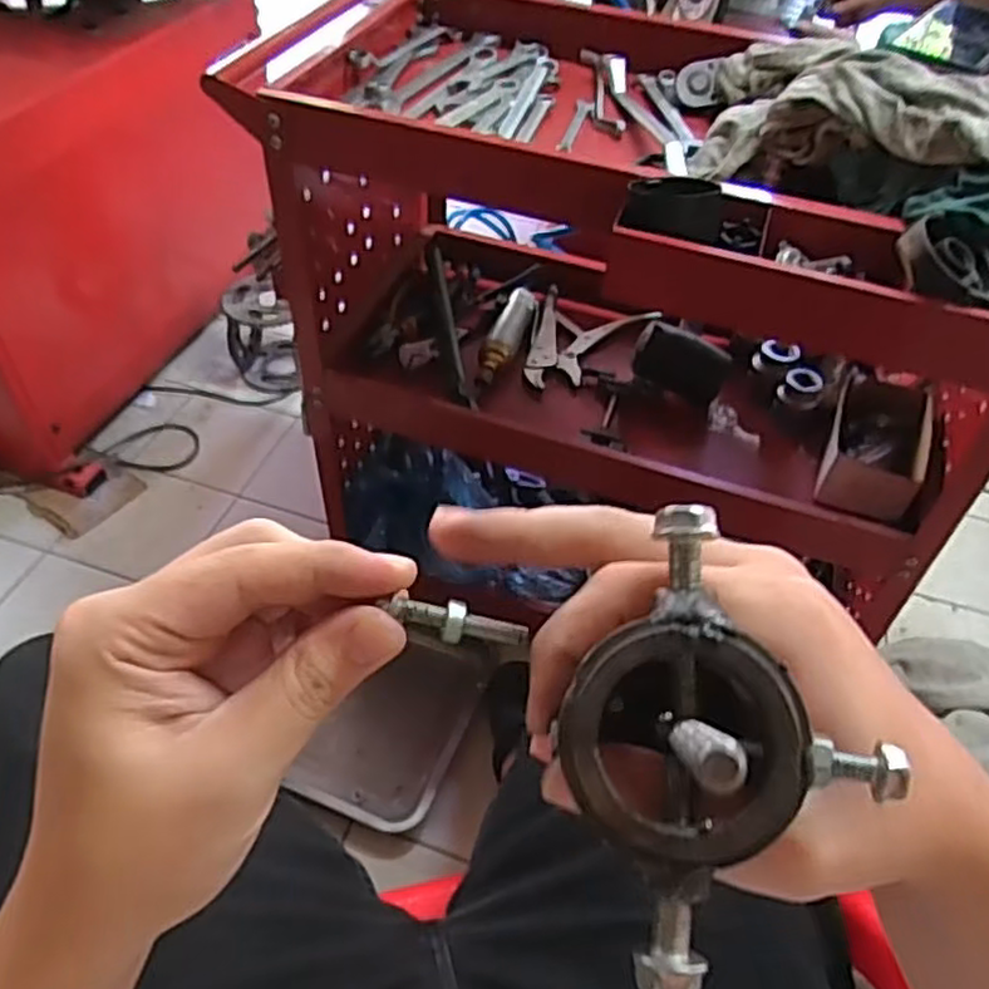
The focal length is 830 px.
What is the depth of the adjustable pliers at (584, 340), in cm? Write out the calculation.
Edge pixels: (549, 289), (660, 315)
True size across the line of sight ≈ 14.0 cm
Size in the image = √((660 − 549)² + (315 − 289)²) = 114 px
Depth = focal length × true size ÷ size in the image = 830 × 14.0 ÷ 114 = 101.9 cm
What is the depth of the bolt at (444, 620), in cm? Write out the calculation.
Edge pixels: (382, 609), (526, 628)
True size across the line of sight ≈ 3.7 cm
Size in the image = √((526 − 382)² + (628 − 609)²) = 145 px
Depth = focal length × true size ÷ size in the image = 830 × 3.7 ÷ 145 = 21.2 cm
